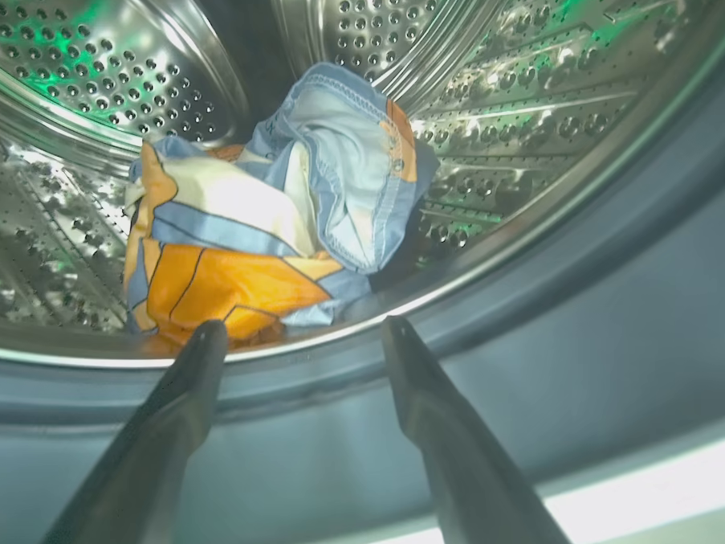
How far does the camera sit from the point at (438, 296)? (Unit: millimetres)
About 170 millimetres.
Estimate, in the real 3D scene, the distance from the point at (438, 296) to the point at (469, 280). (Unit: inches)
Straight line: 0.6 inches.
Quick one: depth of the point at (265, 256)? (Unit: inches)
Its depth is about 7.0 inches.
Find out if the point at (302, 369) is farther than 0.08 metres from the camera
Yes.
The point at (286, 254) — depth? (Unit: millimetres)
Maybe 180 millimetres.
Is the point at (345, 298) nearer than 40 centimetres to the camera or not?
Yes.
